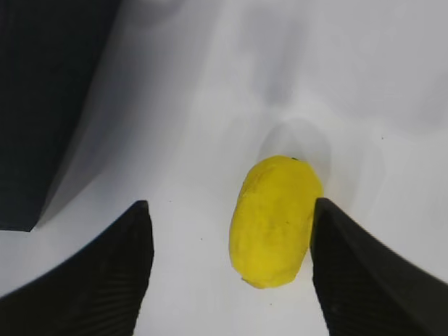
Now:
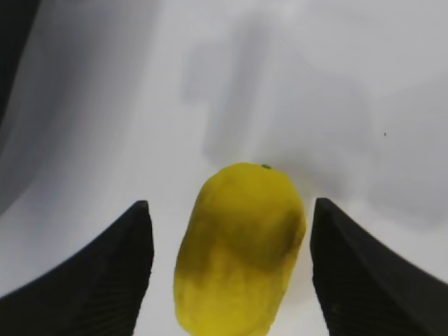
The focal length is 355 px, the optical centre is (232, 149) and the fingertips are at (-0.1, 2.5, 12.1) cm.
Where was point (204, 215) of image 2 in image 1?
[249, 192]
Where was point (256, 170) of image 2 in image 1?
[287, 161]
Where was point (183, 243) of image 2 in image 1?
[236, 209]
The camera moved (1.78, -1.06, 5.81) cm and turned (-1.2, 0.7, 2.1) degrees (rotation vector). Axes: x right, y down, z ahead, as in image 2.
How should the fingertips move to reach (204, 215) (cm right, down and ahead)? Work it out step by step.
Same point in image 1: (249, 192)
Lens distortion: small
With the camera's turn undone = (249, 192) rotated by (1.2, -0.7, -2.1) degrees = (246, 184)
Shift in x = 246 − 204 = 42 px
Pixels from centre = 246 − 232 = 14 px
Depth = (focal length × move right − pixels from centre × move ahead) ÷ shift = (355 × 1.78 − 14 × 5.81) ÷ 42 = (631.9 − 81.34) ÷ 42 = 550.56 ÷ 42 = 13.1 cm
Right of the camera = (x − centre x) × depth ÷ focal length = (204 − 232) × 13.1 ÷ 355 = -1.0 cm
Down from the camera = (y − centre y) × depth ÷ focal length = (215 − 149) × 13.1 ÷ 355 = 2.4 cm
Offset = (right, down, depth) − fingertips = (-1.0, 2.4, 13.1) − (-0.1, 2.5, 12.1) = (-0.9, -0.1, 1.0) cm
Between the fingers? maybe
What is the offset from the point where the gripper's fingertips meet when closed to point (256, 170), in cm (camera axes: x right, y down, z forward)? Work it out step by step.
Same point in image 1: (287, 161)
Lens distortion: small
With the camera's turn undone = (287, 161) rotated by (1.2, -0.7, -2.1) degrees = (283, 152)
Shift in x = 283 − 256 = 27 px
Pixels from centre = 283 − 232 = 51 px
Depth = (focal length × move right − pixels from centre × move ahead) ÷ shift = (355 × 1.78 − 51 × 5.81) ÷ 27 = (631.9 − 296.31) ÷ 27 = 335.59 ÷ 27 = 12.4 cm
Right of the camera = (x − centre x) × depth ÷ focal length = (256 − 232) × 12.4 ÷ 355 = 0.8 cm
Down from the camera = (y − centre y) × depth ÷ focal length = (170 − 149) × 12.4 ÷ 355 = 0.7 cm
Offset = (right, down, depth) − fingertips = (0.8, 0.7, 12.4) − (-0.1, 2.5, 12.1) = (0.9, -1.8, 0.3) cm
Between the fingers? maybe
